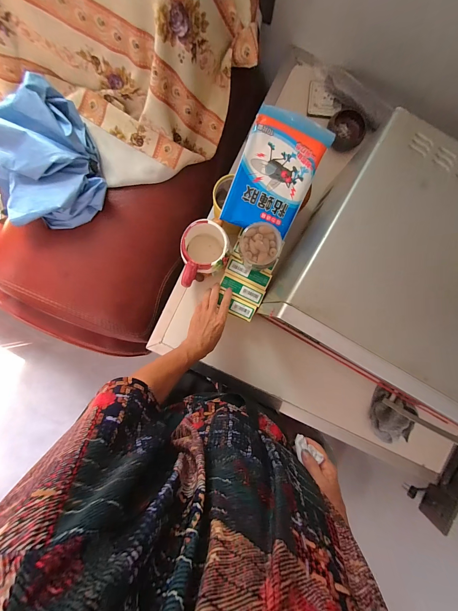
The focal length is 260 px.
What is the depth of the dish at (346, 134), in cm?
62.9
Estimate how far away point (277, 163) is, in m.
0.488
